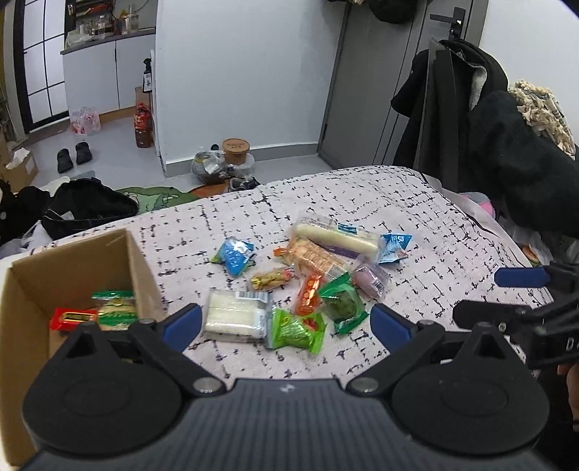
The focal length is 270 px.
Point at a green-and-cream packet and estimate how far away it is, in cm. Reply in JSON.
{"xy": [116, 308], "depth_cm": 23.3}
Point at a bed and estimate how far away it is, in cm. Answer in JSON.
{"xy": [416, 203], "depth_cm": 47.3}
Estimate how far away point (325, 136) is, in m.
1.538
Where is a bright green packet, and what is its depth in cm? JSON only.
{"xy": [295, 328], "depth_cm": 25.6}
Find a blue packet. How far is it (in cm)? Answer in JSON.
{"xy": [235, 254], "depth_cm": 32.5}
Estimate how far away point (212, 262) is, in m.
0.341
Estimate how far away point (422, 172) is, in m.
0.587
